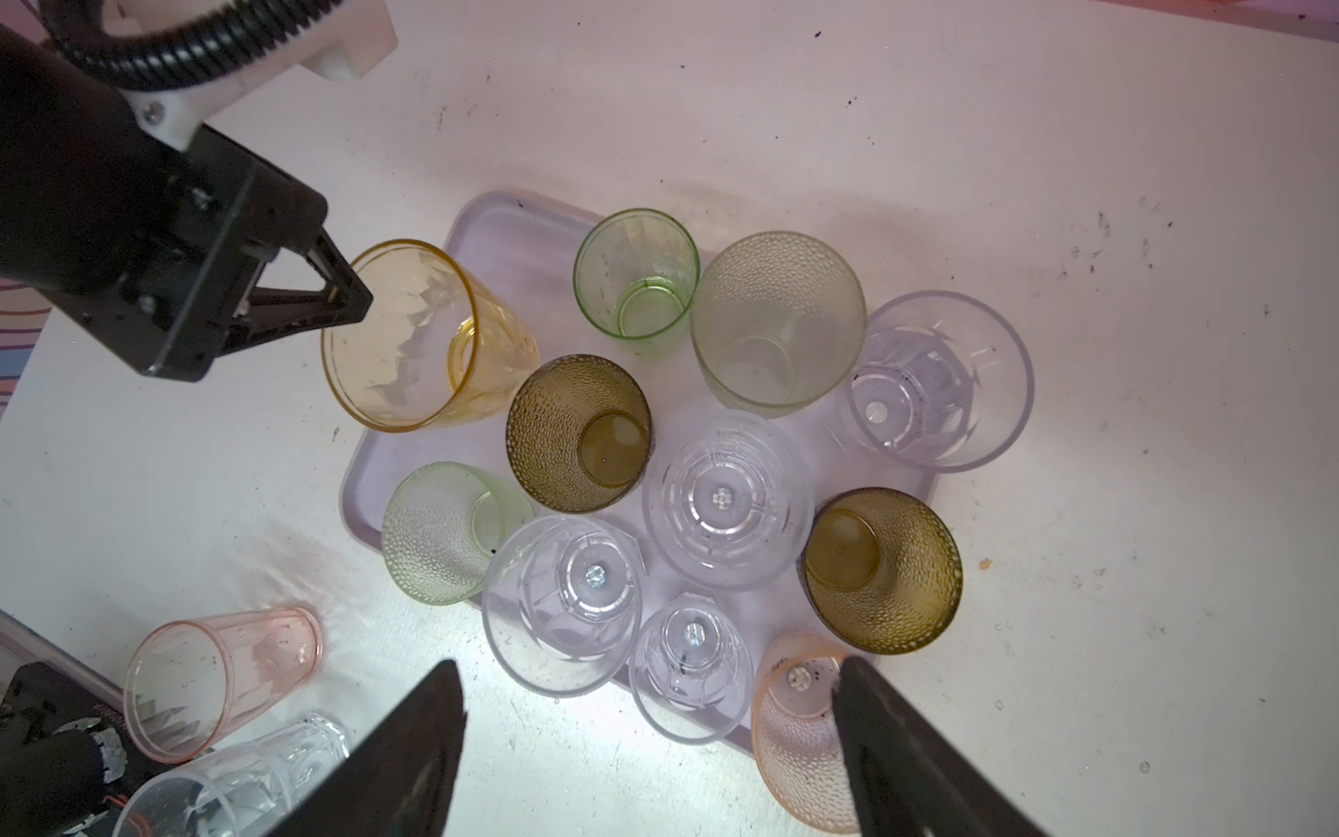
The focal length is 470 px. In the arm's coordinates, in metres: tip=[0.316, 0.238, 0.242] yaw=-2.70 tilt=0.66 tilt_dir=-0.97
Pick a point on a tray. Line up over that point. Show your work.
Tray: pixel (518, 236)
Spot straight below the gripper: (692, 566)
Error right in the picture ≈ -0.135 m
Error up in the picture ≈ 0.234 m
Picture right, in the arm's axes = (cos(yaw), sin(yaw)) = (cos(-2.70), sin(-2.70)) = (-0.904, -0.427)
Picture up, in the arm's axes = (-sin(yaw), cos(yaw)) = (0.427, -0.904)
Move = error right × picture right + error up × picture up = -0.135 × (-0.904, -0.427) + 0.234 × (0.427, -0.904) = (0.222, -0.154) m
Target = tip + move = (0.316, 0.238) + (0.222, -0.154) = (0.538, 0.084) m
Length of the move = √(0.222² + (-0.154)²) = 0.270 m
Lined up to begin with (within 0.02 m)? 0.270 ≥ 0.02, so no
